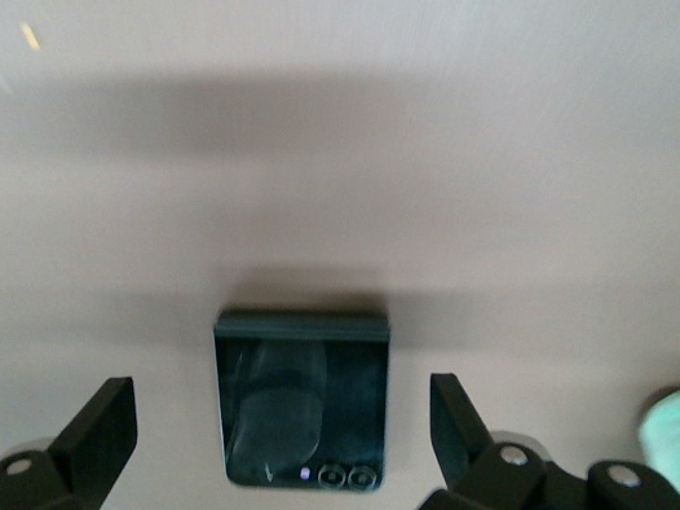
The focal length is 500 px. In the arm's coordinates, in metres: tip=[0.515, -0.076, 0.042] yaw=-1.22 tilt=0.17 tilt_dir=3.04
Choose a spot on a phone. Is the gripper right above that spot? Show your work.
Phone: pixel (304, 398)
Spot straight below the gripper: (295, 321)
Gap right in the image ~ 0.004 m
Gap up in the image ~ -0.033 m
Image right, in the arm's axes = (cos(yaw), sin(yaw)) = (cos(-1.22), sin(-1.22)) = (0.344, -0.939)
Image up, in the arm's axes = (-sin(yaw), cos(yaw)) = (0.939, 0.344)
Move = gap right * image right + gap up * image up = 0.004 * (0.344, -0.939) + (-0.033) * (0.939, 0.344) = (-0.030, -0.015) m
Target = tip + move = (0.515, -0.076) + (-0.030, -0.015) = (0.485, -0.091) m
Distance to move = sqrt((-0.030)**2 + (-0.015)**2) = 0.034 m
Lined up (within 0.02 m)? 0.034 >= 0.02, so no
